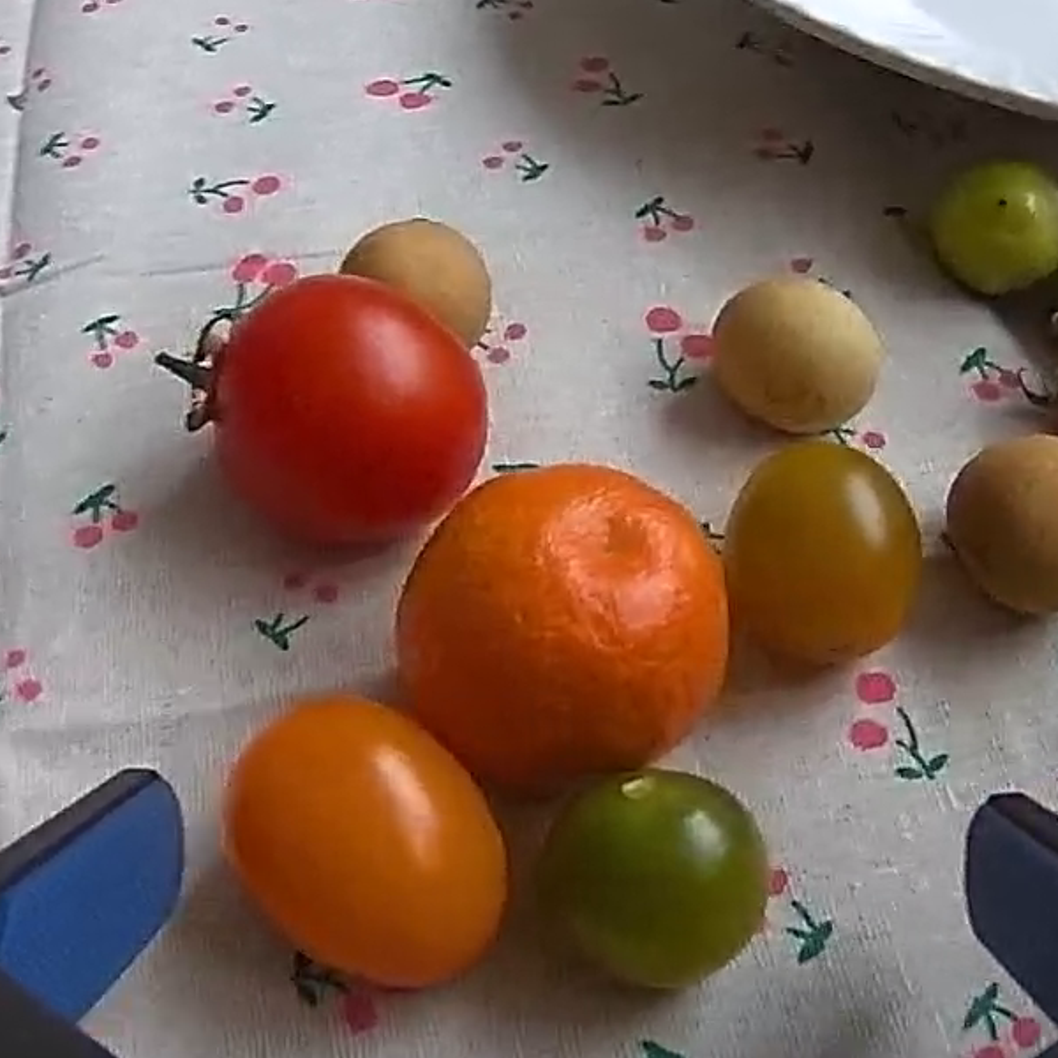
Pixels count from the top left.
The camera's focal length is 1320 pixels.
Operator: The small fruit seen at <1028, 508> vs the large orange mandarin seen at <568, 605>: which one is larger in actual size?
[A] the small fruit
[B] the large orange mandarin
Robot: B
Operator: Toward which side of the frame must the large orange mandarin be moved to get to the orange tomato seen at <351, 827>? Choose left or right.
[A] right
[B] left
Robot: B
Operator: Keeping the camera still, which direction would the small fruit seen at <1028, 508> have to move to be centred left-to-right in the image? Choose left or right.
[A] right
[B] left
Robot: B
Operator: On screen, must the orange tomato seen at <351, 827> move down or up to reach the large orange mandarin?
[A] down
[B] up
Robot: B
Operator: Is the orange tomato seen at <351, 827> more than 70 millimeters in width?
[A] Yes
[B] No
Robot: B
